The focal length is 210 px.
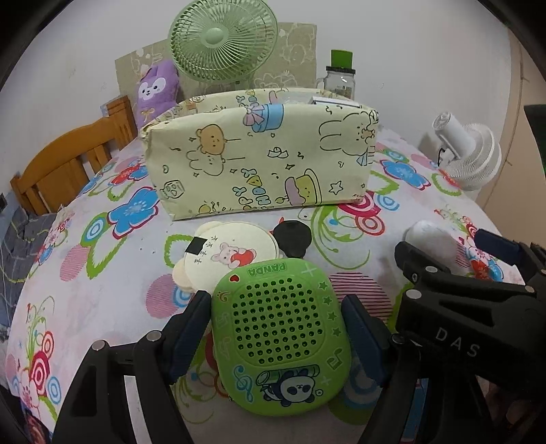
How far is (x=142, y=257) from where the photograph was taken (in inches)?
6.44

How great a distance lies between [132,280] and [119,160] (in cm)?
38.3

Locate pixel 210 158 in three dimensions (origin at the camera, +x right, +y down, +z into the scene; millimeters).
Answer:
(-49, -61, 147)

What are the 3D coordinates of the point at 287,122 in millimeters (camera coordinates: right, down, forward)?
(9, -82, 132)

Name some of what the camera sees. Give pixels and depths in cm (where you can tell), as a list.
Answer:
- cartoon-print fabric box (259, 157): 15.1 cm
- black key (293, 235): 17.1 cm
- cream round case (228, 254): 15.1 cm
- wooden chair (65, 157)
- green fan (224, 37)
- green panda case (280, 337): 10.0 cm

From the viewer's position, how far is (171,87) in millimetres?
380

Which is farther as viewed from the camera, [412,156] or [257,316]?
[412,156]

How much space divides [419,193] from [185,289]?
0.282m

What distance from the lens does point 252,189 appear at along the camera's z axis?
0.174 meters

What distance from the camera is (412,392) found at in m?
0.041

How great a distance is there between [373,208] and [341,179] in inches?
2.07

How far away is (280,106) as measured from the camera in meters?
0.125

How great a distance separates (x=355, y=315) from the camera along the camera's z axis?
92 millimetres

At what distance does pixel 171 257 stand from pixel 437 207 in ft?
0.976

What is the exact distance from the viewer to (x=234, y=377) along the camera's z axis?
8.8 centimetres

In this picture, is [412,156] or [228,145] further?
[412,156]

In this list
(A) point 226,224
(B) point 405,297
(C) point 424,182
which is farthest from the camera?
(C) point 424,182

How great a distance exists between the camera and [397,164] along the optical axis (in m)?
0.276
